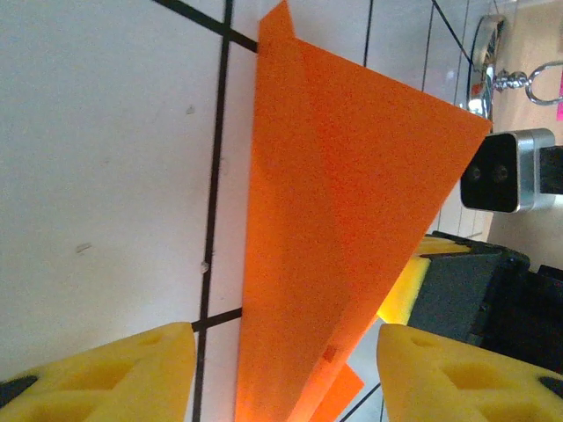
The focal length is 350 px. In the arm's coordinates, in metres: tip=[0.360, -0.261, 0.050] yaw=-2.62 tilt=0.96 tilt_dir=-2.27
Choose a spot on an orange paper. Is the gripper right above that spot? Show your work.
Orange paper: at (361, 156)
Going straight down, the gripper lands at: (191, 302)
Gap right in the picture ≈ 0.037 m
Gap up in the picture ≈ 0.049 m
Picture right, in the arm's axes = (cos(yaw), sin(yaw)) = (cos(-2.62), sin(-2.62)) = (-0.867, -0.498)
Picture up, in the arm's axes = (-sin(yaw), cos(yaw)) = (0.498, -0.867)
Move = gap right · picture right + gap up · picture up = 0.037 · (-0.867, -0.498) + 0.049 · (0.498, -0.867) = (-0.008, -0.061) m
Target = tip + move = (0.360, -0.261) + (-0.008, -0.061) = (0.352, -0.322) m
Length of the move = √((-0.008)² + (-0.061)²) = 0.062 m
Lined up (within 0.02 m)? 0.062 ≥ 0.02, so no
